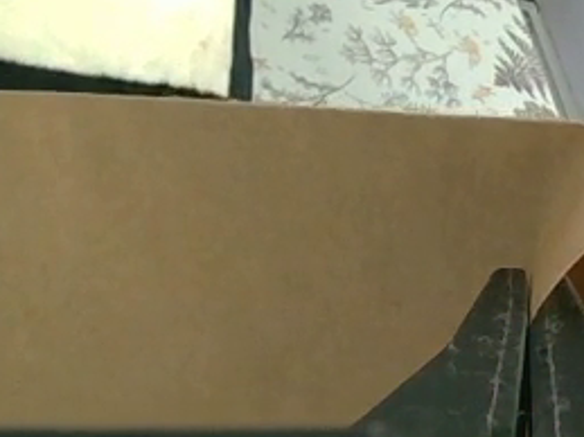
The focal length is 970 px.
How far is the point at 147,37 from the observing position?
45.2 centimetres

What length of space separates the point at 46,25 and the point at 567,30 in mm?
559

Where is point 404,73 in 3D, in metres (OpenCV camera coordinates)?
(0.083, -0.107, 0.713)

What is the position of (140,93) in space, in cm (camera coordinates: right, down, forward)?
(-6.3, -5.6, 45.5)

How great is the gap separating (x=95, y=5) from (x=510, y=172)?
31.9 centimetres

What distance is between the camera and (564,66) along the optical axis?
2.771 feet

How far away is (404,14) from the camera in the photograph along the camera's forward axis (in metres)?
0.745

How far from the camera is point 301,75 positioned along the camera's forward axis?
0.668 metres

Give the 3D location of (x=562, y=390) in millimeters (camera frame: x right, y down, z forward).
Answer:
(26, 17, 91)

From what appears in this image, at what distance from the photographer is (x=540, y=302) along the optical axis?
0.124 m

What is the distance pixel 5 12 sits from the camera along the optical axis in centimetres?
41.7

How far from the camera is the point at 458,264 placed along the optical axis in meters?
0.157

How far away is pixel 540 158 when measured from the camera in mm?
145

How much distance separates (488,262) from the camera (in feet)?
0.501
